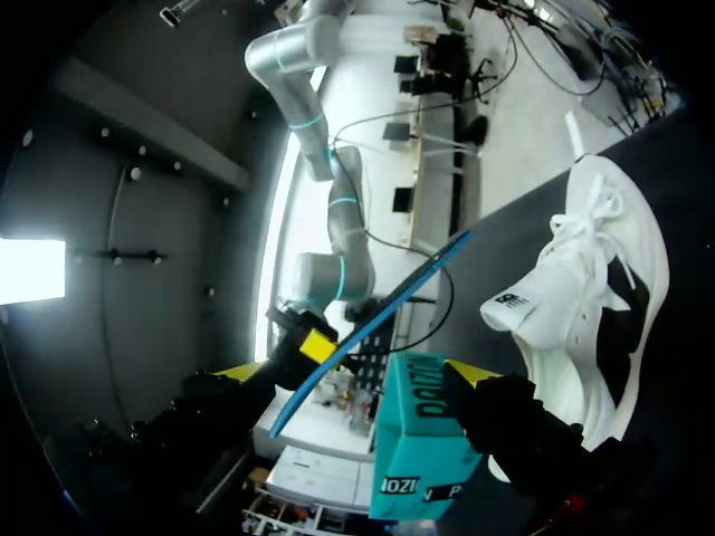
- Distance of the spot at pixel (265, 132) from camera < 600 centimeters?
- yes
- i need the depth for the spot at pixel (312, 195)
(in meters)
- 3.277 meters
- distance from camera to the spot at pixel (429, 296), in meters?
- 3.112 meters
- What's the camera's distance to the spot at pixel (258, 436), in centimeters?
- 283.2 centimeters
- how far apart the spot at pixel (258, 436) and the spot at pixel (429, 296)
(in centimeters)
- 340.3 centimeters
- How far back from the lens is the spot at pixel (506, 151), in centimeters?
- 162.5 centimeters
